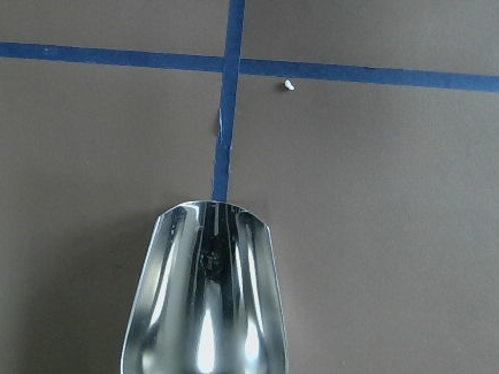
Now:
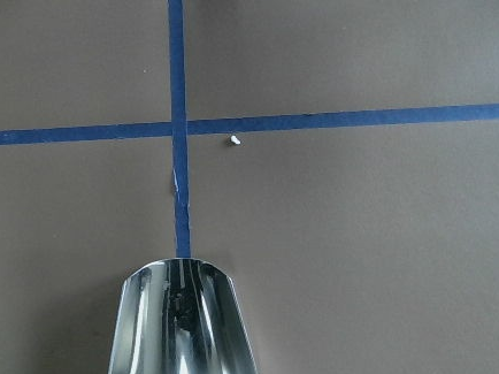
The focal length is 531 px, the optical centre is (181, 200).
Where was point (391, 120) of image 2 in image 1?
[456, 85]
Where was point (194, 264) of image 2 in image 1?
[232, 209]
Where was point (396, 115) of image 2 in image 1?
[461, 80]
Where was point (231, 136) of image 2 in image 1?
[285, 80]
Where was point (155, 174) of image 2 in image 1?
[200, 111]
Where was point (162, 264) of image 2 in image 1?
[198, 205]
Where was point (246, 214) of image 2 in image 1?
[290, 165]
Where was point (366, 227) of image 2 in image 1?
[412, 193]
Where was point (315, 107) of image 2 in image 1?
[378, 61]
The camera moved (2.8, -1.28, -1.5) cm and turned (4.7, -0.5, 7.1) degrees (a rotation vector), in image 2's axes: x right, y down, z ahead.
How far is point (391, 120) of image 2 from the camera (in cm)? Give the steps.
Match in image 1: (456, 85)
Lens distortion: small
Without the rotation = (456, 85) rotated by (-4.7, 0.5, -7.1) degrees = (444, 97)
Disparity in x = 444 - 391 = 53 px
Pixels from centre = 444 - 181 = 263 px
Depth = (focal length * move right - pixels from centre * move ahead) / disparity = (531 * 2.8 - 263 * (-1.5)) / 53 = (1486.8 - (-394.5)) / 53 = 1881.3 / 53 = 35.5 cm
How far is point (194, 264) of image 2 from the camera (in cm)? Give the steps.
Match in image 1: (232, 209)
Lens distortion: small
Without the rotation = (232, 209) rotated by (-4.7, 0.5, -7.1) degrees = (240, 246)
Disparity in x = 240 - 194 = 46 px
Pixels from centre = 240 - 181 = 59 px
Depth = (focal length * move right - pixels from centre * move ahead) / disparity = (531 * 2.8 - 59 * (-1.5)) / 46 = (1486.8 - (-88.5)) / 46 = 1575.3 / 46 = 34.2 cm
